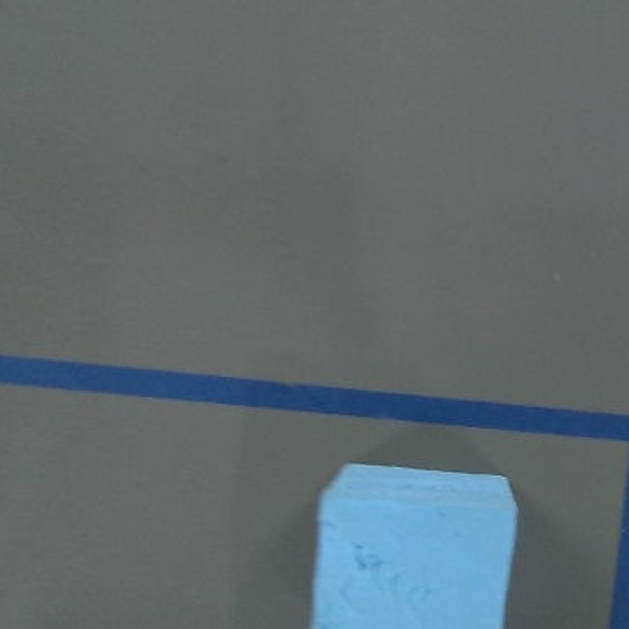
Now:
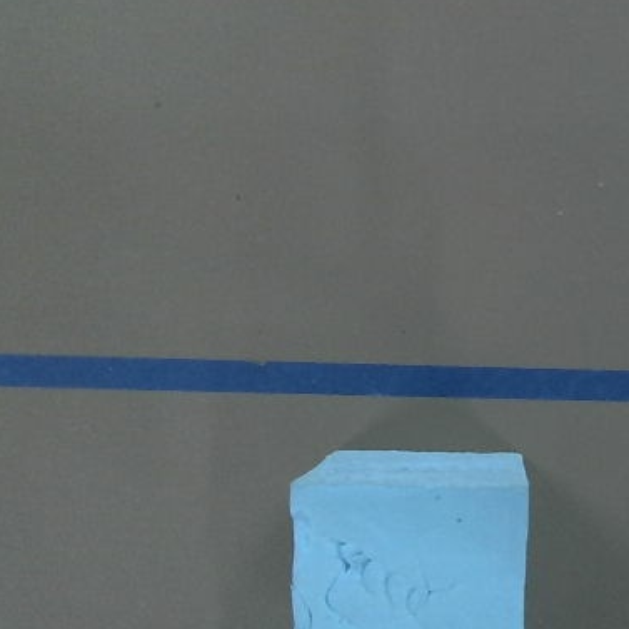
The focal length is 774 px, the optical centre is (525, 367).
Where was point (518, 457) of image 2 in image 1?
[504, 481]
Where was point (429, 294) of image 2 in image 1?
[438, 336]
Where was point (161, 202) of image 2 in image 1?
[213, 240]
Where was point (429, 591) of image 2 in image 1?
[428, 590]
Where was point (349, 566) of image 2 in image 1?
[364, 566]
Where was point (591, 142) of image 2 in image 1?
[585, 218]
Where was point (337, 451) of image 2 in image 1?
[350, 464]
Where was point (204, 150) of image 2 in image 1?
[254, 199]
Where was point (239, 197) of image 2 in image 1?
[281, 241]
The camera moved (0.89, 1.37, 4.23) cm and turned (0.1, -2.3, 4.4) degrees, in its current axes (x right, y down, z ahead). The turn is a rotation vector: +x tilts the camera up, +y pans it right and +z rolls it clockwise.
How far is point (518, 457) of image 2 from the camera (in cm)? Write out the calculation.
In image 1: (504, 481)
Lens distortion: small
Corrected for the turn = (504, 481) rotated by (-0.1, 2.3, -4.4) degrees = (544, 482)
Shift in x = 544 − 518 = 26 px
Pixels from centre = 544 − 525 = 19 px
Depth = (focal length × move right − pixels from centre × move ahead) ÷ shift = (774 × 0.89 − 19 × 4.23) ÷ 26 = (688.86 − 80.37) ÷ 26 = 608.49 ÷ 26 = 23.4 cm
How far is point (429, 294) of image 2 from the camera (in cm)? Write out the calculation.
In image 1: (438, 336)
Lens distortion: small
Corrected for the turn = (438, 336) rotated by (-0.1, 2.3, -4.4) degrees = (467, 343)
Shift in y = 343 − 294 = 49 px
Pixels from centre = 343 − 367 = -24 px
Depth = (focal length × move down − pixels from centre × move ahead) ÷ shift = (774 × 1.37 − (-24) × 4.23) ÷ 49 = (1060.38 − (-101.52)) ÷ 49 = 1161.9 ÷ 49 = 23.7 cm
